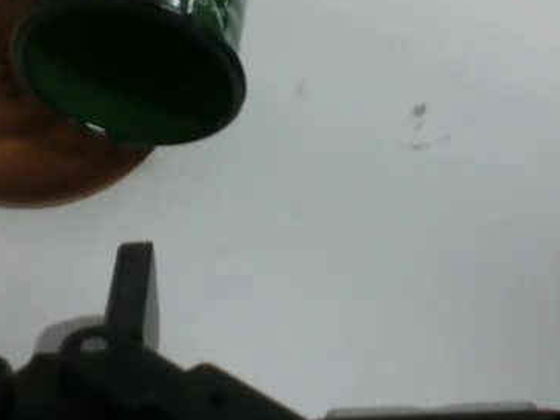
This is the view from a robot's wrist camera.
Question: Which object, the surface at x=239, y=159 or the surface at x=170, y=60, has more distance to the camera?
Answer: the surface at x=239, y=159

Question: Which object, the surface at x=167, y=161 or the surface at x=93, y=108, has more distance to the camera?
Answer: the surface at x=167, y=161

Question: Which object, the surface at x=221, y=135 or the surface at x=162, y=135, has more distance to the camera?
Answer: the surface at x=221, y=135

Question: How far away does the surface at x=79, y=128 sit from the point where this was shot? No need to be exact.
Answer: about 43 centimetres

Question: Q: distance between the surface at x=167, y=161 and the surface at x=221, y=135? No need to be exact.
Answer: about 3 centimetres

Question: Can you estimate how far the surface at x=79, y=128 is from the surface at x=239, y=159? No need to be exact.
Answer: about 8 centimetres

